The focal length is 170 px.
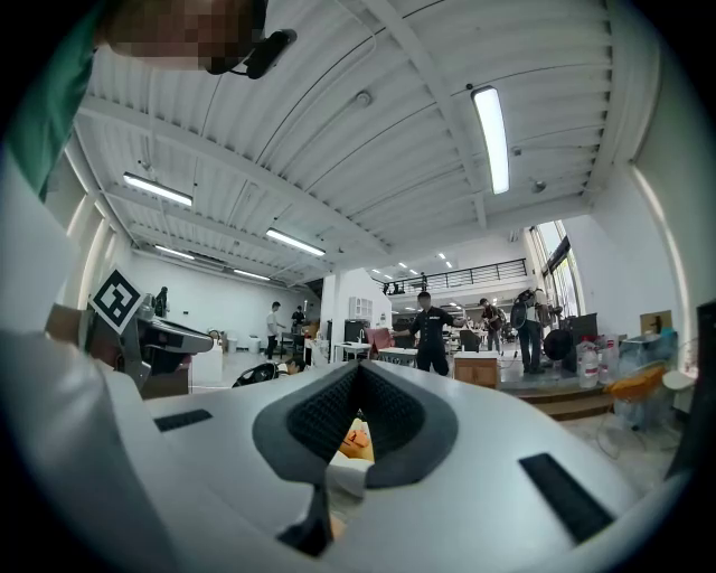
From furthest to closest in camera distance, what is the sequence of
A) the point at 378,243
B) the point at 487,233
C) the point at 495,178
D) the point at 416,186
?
1. the point at 378,243
2. the point at 487,233
3. the point at 416,186
4. the point at 495,178

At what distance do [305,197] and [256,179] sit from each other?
27.85 inches

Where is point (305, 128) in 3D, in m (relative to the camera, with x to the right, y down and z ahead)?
(-0.553, -1.480, 1.290)

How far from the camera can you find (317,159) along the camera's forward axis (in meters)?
1.68

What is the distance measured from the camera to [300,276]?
5493mm

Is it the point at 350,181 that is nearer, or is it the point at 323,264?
the point at 350,181

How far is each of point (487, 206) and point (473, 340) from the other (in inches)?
86.95

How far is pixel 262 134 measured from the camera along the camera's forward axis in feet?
4.23

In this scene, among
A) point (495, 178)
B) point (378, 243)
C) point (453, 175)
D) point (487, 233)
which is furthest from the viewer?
point (378, 243)

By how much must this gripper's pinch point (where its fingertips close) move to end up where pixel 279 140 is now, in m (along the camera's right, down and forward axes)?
(-0.873, -1.516, 1.280)

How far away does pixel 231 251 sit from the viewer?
4.06 meters

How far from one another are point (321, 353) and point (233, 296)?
354.3cm

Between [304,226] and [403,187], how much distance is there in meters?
1.95

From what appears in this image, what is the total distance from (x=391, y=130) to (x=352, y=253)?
3.06m

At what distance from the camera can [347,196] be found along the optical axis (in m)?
2.31

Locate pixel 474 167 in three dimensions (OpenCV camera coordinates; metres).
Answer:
(1.291, -1.274, 1.514)

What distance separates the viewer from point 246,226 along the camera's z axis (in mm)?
3003

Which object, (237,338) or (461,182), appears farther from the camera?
(237,338)

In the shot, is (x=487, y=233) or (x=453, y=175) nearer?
(x=453, y=175)

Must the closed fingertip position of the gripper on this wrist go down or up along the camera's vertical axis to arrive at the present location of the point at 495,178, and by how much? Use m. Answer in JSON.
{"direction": "up", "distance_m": 1.093}

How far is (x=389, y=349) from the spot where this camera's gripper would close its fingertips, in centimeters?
337.2

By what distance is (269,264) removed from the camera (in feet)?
16.55

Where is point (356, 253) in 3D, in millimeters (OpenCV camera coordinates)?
(-147, -630, 4223)

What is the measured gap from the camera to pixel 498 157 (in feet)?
3.58

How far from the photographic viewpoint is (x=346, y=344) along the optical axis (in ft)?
12.71

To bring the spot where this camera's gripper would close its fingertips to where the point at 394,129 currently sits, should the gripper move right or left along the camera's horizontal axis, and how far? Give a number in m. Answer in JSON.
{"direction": "right", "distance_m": 0.319}

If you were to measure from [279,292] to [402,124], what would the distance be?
5.80 meters
